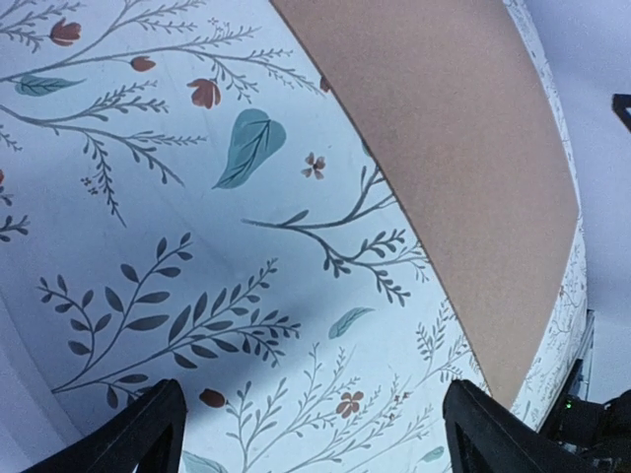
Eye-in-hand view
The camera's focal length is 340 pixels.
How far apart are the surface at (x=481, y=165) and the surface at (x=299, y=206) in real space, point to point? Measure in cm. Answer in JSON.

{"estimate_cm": 14.1}

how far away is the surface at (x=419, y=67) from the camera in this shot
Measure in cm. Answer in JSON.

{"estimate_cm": 16.6}

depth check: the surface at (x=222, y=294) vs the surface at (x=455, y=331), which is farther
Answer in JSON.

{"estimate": "surface at (x=455, y=331)"}

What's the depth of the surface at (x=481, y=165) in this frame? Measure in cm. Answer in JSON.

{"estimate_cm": 19.7}

